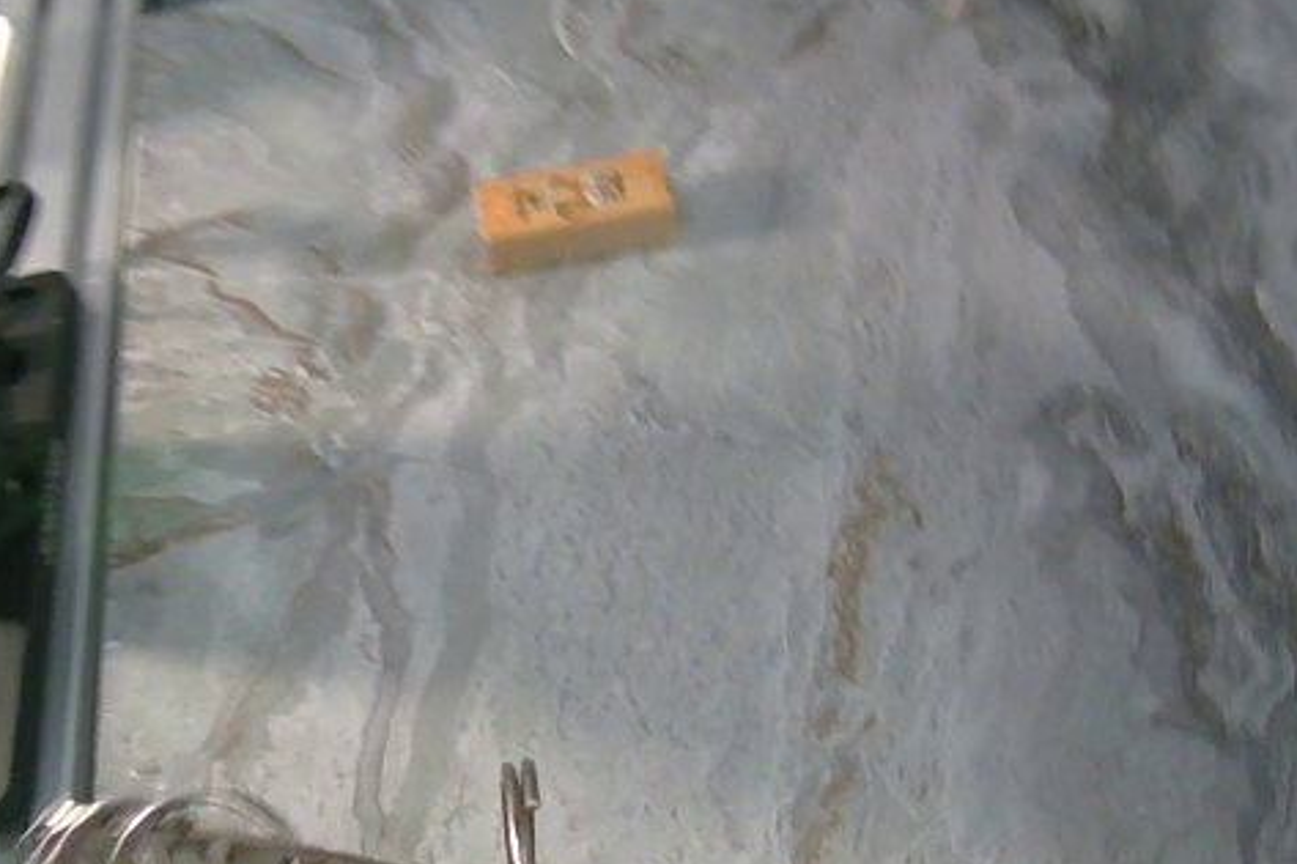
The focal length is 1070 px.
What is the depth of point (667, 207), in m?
0.332
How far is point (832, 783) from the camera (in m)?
0.244
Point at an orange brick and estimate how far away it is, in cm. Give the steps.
Pixel: (574, 207)
Edges: (477, 229), (672, 195)
Size in the image = sqrt((672 - 477)^2 + (229 - 195)^2) = 198 px
Physical size ≈ 6.2 cm
Depth = focal length * physical size / size in the image = 1070 * 6.2 / 198 = 33.5 cm
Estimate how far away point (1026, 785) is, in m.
0.238
